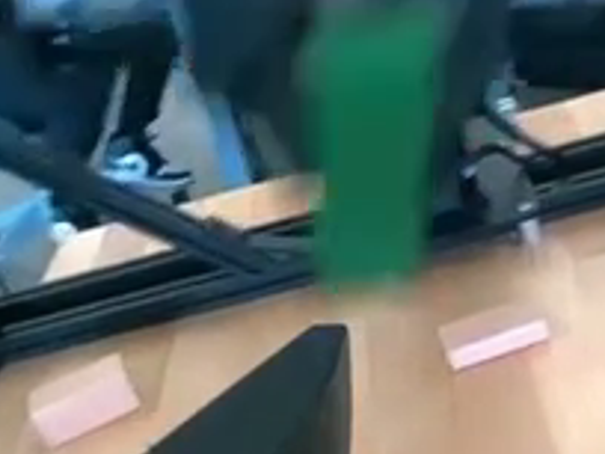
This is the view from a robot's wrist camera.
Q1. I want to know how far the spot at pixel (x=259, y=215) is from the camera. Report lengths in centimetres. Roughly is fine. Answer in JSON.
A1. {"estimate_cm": 79}

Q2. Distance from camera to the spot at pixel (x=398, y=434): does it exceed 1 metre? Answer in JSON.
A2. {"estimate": false}

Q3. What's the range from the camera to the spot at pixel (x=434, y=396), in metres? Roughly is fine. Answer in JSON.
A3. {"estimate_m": 0.55}

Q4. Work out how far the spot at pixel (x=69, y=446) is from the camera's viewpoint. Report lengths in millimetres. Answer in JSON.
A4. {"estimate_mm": 621}

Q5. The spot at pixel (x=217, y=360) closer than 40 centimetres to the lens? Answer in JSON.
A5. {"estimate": false}

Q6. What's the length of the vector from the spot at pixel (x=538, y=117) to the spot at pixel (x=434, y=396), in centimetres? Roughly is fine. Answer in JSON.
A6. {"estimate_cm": 33}

